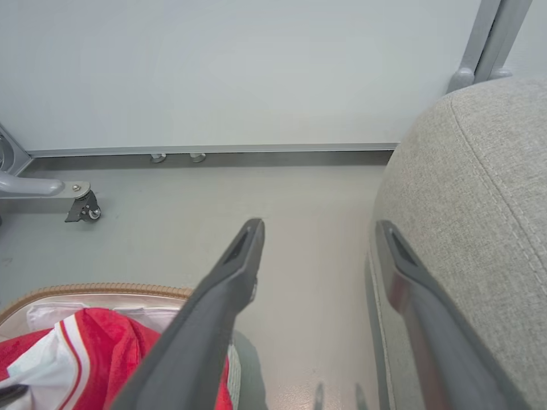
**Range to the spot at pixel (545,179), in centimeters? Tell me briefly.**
From the lens, the spot at pixel (545,179) is about 14 centimeters away.

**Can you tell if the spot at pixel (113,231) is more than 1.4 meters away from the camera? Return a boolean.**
false

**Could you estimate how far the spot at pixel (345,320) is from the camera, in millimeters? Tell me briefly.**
The spot at pixel (345,320) sits 423 millimeters from the camera.

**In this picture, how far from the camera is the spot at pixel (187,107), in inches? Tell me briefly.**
The spot at pixel (187,107) lies at roughly 23 inches from the camera.

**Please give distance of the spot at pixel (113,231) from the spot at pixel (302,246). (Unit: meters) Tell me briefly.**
From the spot at pixel (113,231) to the spot at pixel (302,246) it is 0.39 meters.

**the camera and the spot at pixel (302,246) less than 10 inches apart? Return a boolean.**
false

